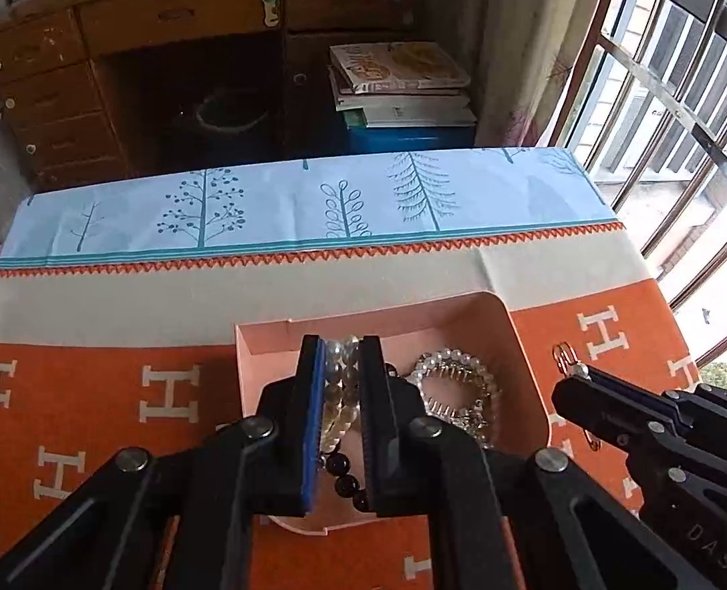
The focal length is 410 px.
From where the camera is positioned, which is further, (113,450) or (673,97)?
(673,97)

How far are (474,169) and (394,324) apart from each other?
219 millimetres

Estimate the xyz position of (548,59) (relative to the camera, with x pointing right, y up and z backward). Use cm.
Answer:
(28.0, 33.5, -48.7)

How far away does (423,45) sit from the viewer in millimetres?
766

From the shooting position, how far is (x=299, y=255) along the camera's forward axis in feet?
1.096

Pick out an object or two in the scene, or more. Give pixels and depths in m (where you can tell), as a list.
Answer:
- pearl bracelet (454, 370)
- pink tray (516, 354): 0.258 m
- dark bead bracelet (347, 482)
- orange cloth (87, 417): 0.244 m

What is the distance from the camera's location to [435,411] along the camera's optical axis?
0.893 ft

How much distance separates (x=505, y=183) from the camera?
0.400 meters

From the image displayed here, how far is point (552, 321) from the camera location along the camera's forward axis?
316 mm

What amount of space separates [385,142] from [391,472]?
2.375ft

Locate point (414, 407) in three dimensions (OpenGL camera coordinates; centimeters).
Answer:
(1.2, -2.6, -9.2)

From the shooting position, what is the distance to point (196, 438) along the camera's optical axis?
25.1 cm

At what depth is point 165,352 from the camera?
279 millimetres

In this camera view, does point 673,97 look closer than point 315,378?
No

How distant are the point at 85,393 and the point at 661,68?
0.894 metres

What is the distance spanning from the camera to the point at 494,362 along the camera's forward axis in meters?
0.282

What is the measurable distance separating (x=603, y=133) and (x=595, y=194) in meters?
0.405

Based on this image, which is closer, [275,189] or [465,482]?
[465,482]
